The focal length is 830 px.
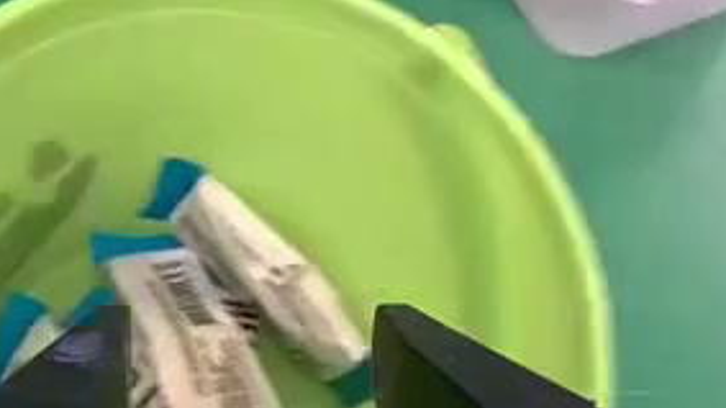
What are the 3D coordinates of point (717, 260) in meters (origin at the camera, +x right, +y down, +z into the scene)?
(0.125, 0.021, 0.333)

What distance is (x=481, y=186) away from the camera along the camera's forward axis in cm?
19.5

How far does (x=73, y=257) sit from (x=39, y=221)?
28 millimetres

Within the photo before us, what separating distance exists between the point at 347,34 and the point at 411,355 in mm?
110

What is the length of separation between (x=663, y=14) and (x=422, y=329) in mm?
271

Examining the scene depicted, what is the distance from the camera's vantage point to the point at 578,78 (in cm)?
35.3

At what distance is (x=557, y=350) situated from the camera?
17.6 cm

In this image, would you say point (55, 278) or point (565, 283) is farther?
point (55, 278)

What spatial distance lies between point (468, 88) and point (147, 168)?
94mm

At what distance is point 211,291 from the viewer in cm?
24.0

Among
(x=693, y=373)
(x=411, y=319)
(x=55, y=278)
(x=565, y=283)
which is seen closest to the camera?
(x=411, y=319)

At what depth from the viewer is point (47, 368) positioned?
79 millimetres

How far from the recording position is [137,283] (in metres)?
0.232

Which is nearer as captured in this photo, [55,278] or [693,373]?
[55,278]

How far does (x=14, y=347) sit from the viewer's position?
21.8 centimetres

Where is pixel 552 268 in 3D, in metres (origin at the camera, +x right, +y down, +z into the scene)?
(0.037, 0.013, 0.182)

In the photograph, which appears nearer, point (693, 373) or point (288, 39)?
point (288, 39)

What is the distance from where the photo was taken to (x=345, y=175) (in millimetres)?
223

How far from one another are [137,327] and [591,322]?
0.116 meters

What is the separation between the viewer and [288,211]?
9.58 inches

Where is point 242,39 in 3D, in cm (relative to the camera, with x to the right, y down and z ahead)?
(-2.8, -3.8, 19.3)

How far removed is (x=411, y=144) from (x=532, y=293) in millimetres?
45

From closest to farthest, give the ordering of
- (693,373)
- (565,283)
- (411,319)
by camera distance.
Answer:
(411,319) → (565,283) → (693,373)
